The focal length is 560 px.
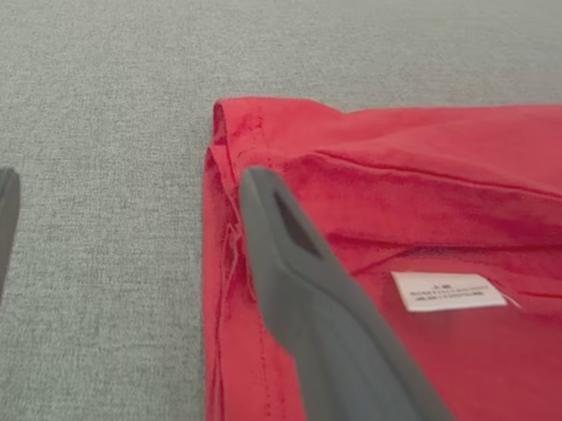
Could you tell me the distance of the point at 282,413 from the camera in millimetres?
165

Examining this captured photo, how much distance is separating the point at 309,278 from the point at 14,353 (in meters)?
0.13

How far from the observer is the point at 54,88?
0.866 feet

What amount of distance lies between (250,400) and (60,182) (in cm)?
11.7

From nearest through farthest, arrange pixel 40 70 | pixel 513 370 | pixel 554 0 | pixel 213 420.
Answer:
pixel 213 420
pixel 513 370
pixel 40 70
pixel 554 0

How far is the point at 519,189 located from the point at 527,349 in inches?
2.12

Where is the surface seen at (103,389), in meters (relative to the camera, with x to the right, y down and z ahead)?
(-0.055, 0.057, 0.169)

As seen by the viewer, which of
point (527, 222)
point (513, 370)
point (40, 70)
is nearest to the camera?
point (513, 370)

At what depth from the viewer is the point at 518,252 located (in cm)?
23.2

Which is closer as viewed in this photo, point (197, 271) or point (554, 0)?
point (197, 271)

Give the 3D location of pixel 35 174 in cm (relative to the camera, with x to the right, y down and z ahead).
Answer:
(-10.3, -1.5, 21.8)

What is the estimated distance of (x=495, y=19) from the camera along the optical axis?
0.41m

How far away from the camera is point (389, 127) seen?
0.26 metres

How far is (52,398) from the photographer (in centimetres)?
16.4

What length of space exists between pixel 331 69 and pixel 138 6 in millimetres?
140

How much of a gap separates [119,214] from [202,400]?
0.08 metres

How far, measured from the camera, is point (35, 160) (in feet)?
0.74

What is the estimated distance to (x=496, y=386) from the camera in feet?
0.63

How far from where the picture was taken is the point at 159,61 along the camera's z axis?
29.8cm

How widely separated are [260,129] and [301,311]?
0.15 m

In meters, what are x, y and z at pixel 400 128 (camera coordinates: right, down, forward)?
(0.049, -0.036, 0.258)

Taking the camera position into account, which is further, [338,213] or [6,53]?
[6,53]

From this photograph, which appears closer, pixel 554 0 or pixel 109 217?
pixel 109 217
